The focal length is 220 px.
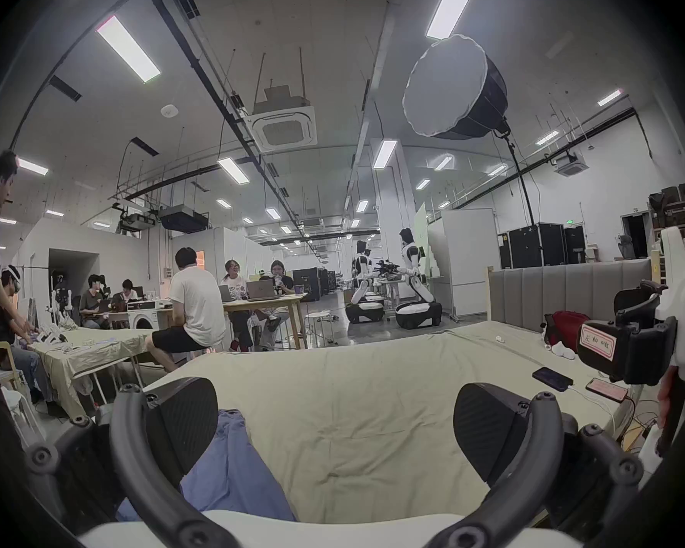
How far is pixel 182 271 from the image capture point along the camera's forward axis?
4.731 ft

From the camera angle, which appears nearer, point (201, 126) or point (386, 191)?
point (201, 126)

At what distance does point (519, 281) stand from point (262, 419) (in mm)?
1420

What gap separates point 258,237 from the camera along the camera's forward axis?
8498 mm

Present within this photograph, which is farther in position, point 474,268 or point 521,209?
point 521,209

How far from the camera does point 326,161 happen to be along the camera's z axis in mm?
6821

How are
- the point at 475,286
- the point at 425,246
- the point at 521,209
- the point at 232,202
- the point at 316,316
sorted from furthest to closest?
the point at 232,202, the point at 521,209, the point at 425,246, the point at 475,286, the point at 316,316

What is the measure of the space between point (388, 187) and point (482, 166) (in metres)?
4.429

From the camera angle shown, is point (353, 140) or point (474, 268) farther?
point (353, 140)

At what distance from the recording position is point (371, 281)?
4160 mm

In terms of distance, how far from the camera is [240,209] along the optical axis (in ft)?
26.222

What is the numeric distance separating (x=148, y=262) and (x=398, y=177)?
8780mm

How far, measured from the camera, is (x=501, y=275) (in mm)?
1181

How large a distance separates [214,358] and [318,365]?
0.671 metres

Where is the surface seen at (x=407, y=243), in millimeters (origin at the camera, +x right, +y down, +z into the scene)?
(1021, -483, 3339)

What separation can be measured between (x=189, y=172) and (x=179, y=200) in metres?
3.091

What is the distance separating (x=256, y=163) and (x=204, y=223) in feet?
11.979

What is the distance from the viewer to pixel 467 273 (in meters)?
3.160

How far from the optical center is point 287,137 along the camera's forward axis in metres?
3.077

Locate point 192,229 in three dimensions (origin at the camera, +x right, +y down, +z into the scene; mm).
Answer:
(-5122, -1573, 6281)

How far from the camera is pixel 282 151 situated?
19.740ft

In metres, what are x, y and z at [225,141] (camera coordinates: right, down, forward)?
(-3.005, -3.488, 4.488)

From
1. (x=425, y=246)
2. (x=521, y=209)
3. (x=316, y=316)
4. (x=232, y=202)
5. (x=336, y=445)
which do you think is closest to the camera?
(x=336, y=445)
